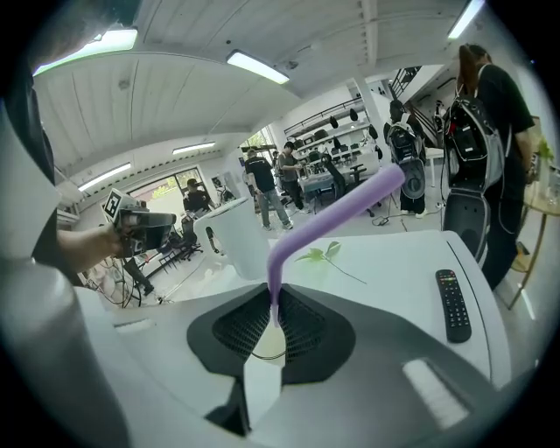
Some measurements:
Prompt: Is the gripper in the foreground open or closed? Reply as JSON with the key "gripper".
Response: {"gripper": "closed"}

Prompt: i need the depth for point (210, 164)
Response: I'd say 4.52 m.

Prompt: Compare the depth of point (193, 291) and point (236, 119). Which is farther?
Response: point (236, 119)

Prompt: Depth to the bent purple plastic straw at pixel (341, 208), please.
Response: Looks like 0.06 m.

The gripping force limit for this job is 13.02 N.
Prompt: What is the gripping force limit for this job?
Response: 13.02 N

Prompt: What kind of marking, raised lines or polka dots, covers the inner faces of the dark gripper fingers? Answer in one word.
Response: Lines

Prompt: Calculate the distance from the bent purple plastic straw at pixel (341, 208) to point (210, 164).
Response: That's roughly 5.59 m.

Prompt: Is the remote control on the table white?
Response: No, the remote control is black.

